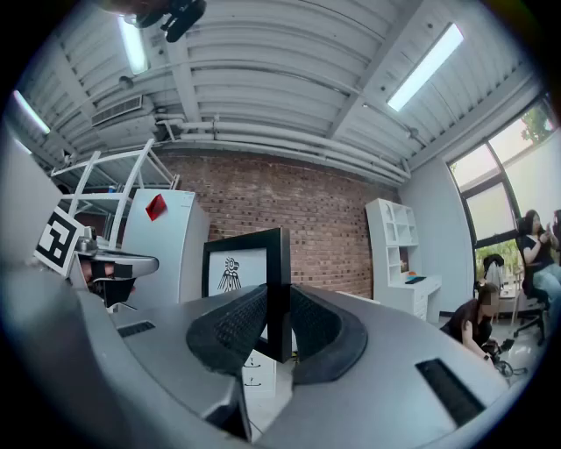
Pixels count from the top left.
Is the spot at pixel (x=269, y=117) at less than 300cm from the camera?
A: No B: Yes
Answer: B
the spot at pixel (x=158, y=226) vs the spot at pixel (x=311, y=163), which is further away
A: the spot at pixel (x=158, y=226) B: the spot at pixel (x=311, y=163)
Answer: B
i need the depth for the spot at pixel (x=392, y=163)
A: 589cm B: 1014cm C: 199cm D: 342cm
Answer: C
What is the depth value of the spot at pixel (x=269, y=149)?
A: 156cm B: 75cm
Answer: A
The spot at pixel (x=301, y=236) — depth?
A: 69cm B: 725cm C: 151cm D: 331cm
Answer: C
